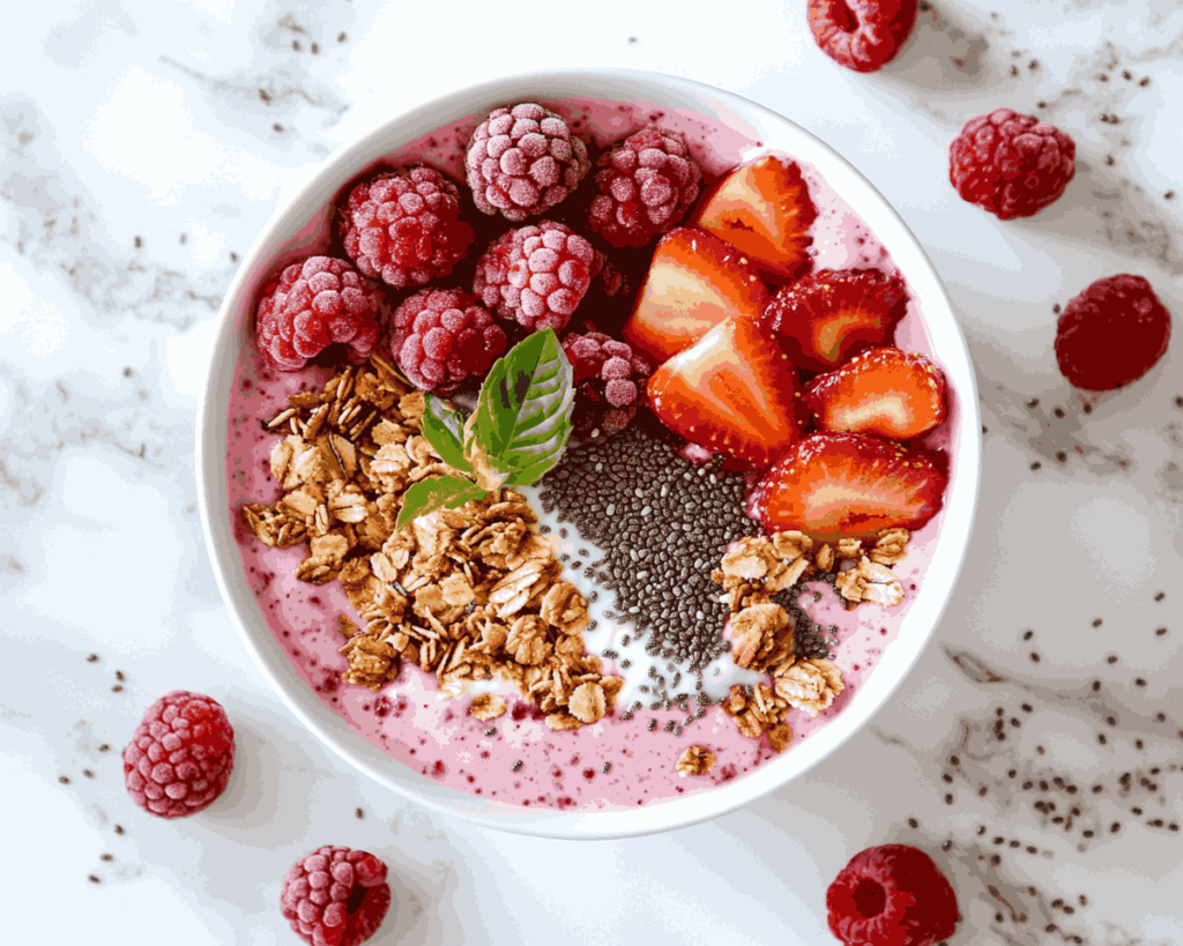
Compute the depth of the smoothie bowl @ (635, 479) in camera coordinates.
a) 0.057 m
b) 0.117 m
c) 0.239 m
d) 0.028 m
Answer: c)
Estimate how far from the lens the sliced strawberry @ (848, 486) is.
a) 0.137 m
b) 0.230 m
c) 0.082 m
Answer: b)
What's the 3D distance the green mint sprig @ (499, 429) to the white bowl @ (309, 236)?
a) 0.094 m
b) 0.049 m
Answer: b)
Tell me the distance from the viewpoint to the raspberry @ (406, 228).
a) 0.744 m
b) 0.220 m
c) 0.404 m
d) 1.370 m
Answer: b)
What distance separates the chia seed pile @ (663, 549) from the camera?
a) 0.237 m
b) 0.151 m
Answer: a)
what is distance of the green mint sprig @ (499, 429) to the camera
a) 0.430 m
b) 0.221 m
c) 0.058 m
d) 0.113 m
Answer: b)
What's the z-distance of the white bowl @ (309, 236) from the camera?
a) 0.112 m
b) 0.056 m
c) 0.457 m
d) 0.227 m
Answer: d)
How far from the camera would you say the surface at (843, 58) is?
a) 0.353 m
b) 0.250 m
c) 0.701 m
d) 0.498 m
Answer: b)
